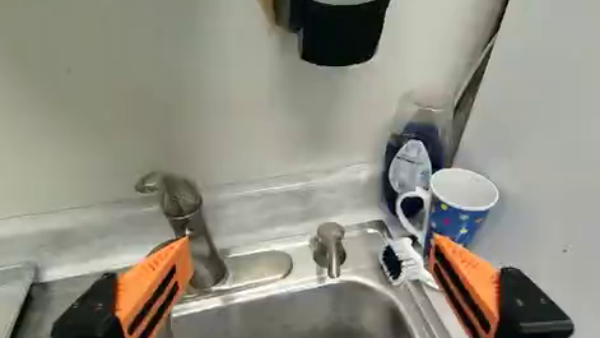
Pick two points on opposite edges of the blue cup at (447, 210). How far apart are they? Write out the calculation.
Real size ≈ 13.6 cm
Edge pixels: (412, 234), (491, 182)
Size in pixels = √((491 − 412)² + (234 − 182)²) = 95 px
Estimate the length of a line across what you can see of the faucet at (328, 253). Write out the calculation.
Real size ≈ 8.6 cm
Edge pixels: (327, 222), (330, 277)
Size in pixels = √((330 − 327)² + (277 − 222)²) = 55 px
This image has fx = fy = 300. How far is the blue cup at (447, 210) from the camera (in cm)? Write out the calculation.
Distance from the camera = focal length × real size / size in pixels = 300 × 13.6 / 95 = 42.9 cm
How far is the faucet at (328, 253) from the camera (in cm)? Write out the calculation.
Distance from the camera = focal length × real size / size in pixels = 300 × 8.6 / 55 = 46.9 cm
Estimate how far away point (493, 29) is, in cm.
43.1
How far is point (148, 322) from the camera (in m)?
0.14
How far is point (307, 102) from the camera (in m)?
0.45
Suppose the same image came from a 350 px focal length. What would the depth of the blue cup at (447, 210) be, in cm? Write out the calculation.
Distance from the camera = focal length × real size / size in pixels = 350 × 13.6 / 95 = 50.1 cm
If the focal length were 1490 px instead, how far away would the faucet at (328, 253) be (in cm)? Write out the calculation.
Distance from the camera = focal length × real size / size in pixels = 1490 × 8.6 / 55 = 233.0 cm
